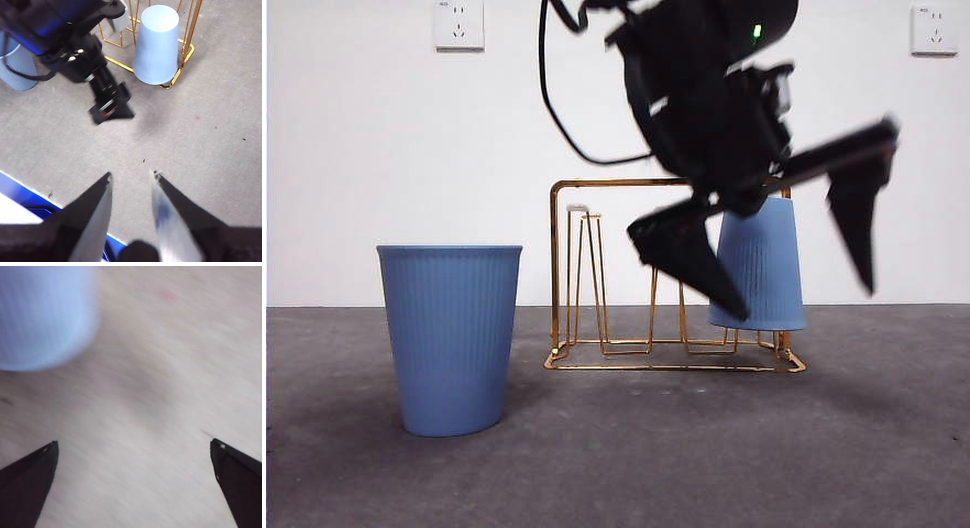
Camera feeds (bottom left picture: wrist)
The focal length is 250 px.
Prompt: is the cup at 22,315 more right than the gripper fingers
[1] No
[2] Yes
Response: 1

